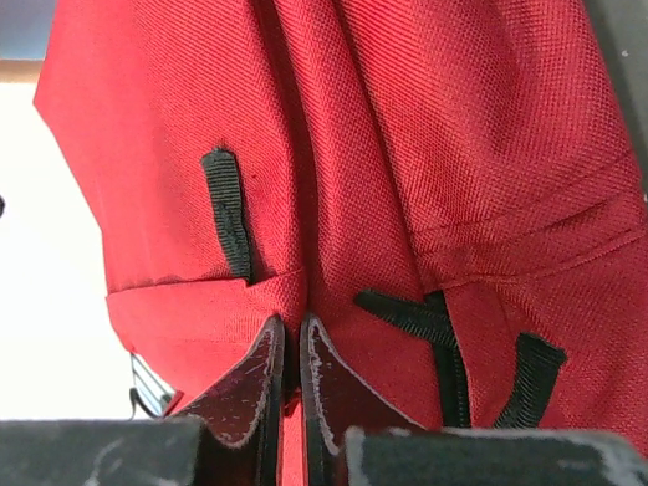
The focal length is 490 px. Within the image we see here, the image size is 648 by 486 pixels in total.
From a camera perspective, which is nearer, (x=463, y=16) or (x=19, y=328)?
(x=463, y=16)

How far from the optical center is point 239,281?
0.16 m

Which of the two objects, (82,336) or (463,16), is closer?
(463,16)

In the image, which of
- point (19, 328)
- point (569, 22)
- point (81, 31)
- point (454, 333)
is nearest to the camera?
point (569, 22)

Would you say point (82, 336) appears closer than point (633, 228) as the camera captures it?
No

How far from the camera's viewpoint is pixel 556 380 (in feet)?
0.45

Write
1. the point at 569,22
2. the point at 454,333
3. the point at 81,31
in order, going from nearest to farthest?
the point at 569,22 < the point at 454,333 < the point at 81,31

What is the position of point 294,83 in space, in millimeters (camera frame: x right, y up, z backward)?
(-9, 47, -144)

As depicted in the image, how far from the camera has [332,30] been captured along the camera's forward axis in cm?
13.7

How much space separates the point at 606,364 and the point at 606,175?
50 millimetres

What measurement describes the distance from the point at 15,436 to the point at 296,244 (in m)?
0.11

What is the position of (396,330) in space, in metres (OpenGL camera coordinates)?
(0.022, -0.027, -0.148)

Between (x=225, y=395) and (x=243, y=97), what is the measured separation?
9.7 cm

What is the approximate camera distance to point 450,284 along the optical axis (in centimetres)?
14.2

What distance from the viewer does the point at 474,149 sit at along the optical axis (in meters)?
0.13

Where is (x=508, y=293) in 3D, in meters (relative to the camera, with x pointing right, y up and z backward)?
(0.051, -0.014, -0.137)

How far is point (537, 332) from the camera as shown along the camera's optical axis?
0.14m

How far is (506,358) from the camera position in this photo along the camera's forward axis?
5.52 inches

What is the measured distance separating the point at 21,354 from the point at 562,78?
80.0 cm

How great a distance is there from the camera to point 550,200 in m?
0.12

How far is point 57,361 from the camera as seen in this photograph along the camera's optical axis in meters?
0.73

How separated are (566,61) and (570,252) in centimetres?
4.8

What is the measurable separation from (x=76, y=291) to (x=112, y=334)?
0.302ft
